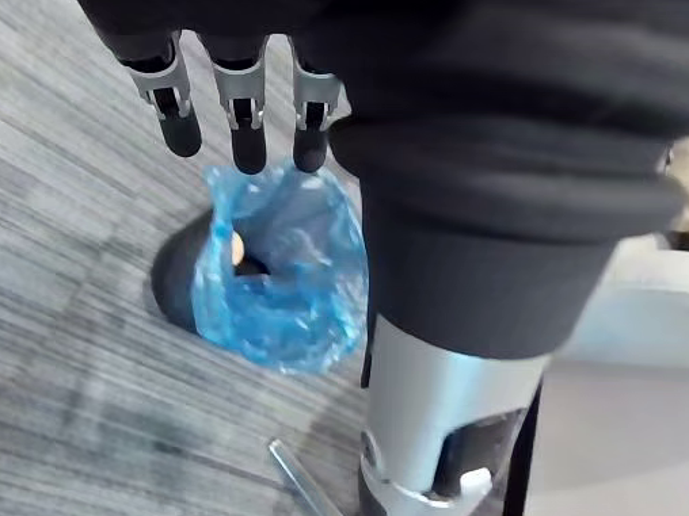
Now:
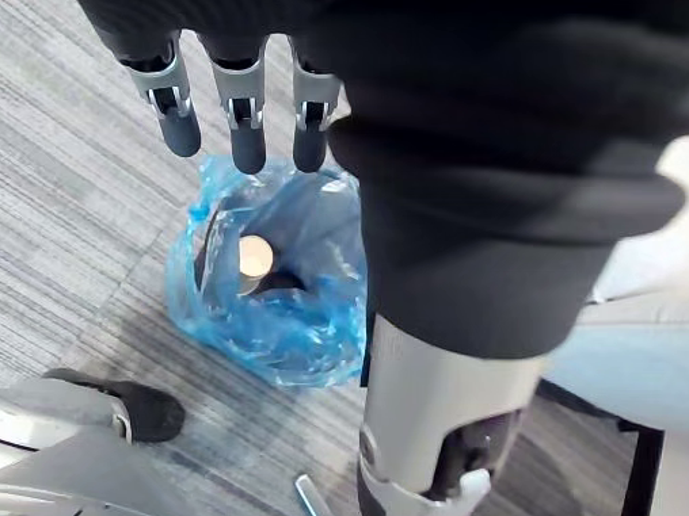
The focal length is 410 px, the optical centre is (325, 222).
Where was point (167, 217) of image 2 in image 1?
[123, 212]
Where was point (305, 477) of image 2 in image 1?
[278, 441]
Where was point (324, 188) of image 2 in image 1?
[304, 185]
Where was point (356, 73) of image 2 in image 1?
on the gripper
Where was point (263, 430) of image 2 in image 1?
[237, 406]
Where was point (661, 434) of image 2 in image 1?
hidden
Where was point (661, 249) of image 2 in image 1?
hidden
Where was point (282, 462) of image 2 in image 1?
[256, 432]
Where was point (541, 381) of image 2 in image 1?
hidden
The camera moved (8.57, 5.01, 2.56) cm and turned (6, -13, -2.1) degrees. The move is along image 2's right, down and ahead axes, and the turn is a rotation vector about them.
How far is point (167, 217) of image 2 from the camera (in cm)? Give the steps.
In image 1: (123, 212)
Lens distortion: small
With the camera's turn undone = (123, 212) rotated by (-6, 13, 2.1) degrees = (228, 249)
Disparity in x = 228 - 167 = 61 px
Pixels from centre = 228 - 325 = -97 px
Depth = (focal length × move right - pixels from centre × move ahead) / disparity = (410 × 8.57 - (-97) × 2.56) / 61 = (3513.7 - (-248.32)) / 61 = 3762.02 / 61 = 61.7 cm
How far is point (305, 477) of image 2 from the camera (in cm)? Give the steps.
In image 1: (278, 441)
Lens distortion: small
With the camera's turn undone = (278, 441) rotated by (-6, 13, 2.1) degrees = (362, 499)
Disparity in x = 362 - 305 = 57 px
Pixels from centre = 362 - 325 = 37 px
Depth = (focal length × move right - pixels from centre × move ahead) / disparity = (410 × 8.57 - 37 × 2.56) / 57 = (3513.7 - 94.72) / 57 = 3418.98 / 57 = 60.0 cm
